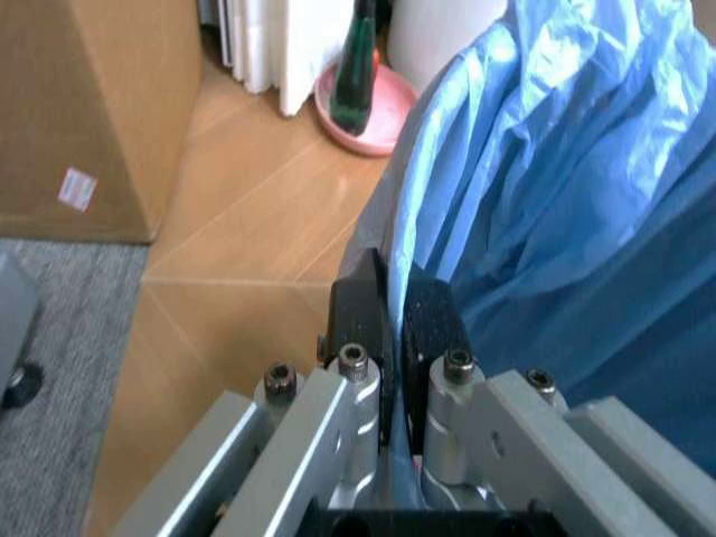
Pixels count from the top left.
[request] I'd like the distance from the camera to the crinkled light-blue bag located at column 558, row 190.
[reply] 18.5 cm
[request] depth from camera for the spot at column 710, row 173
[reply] 16.3 cm
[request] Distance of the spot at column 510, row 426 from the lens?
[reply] 7.0 cm
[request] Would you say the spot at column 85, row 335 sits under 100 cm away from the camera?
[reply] yes
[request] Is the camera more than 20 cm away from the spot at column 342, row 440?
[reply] no
